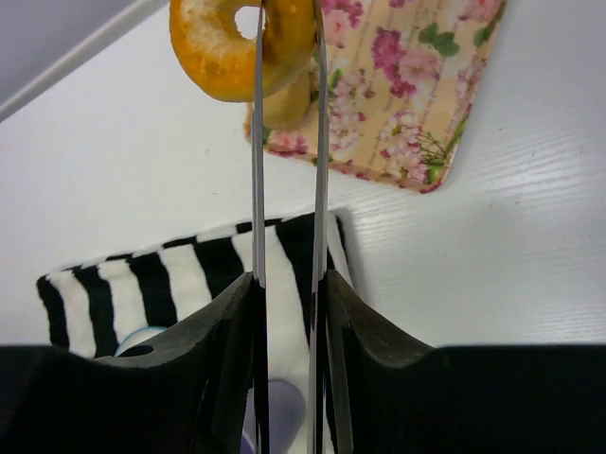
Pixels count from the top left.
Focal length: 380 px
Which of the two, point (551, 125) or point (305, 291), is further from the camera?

Point (305, 291)

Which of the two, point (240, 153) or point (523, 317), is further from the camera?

Point (240, 153)

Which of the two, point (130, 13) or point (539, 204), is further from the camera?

Point (130, 13)

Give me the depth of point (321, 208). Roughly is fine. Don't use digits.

Thirty-three centimetres

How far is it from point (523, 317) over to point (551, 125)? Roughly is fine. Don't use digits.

Fifteen centimetres

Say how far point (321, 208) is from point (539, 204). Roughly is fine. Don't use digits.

Seventeen centimetres

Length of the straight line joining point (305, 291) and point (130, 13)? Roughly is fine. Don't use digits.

Forty-two centimetres

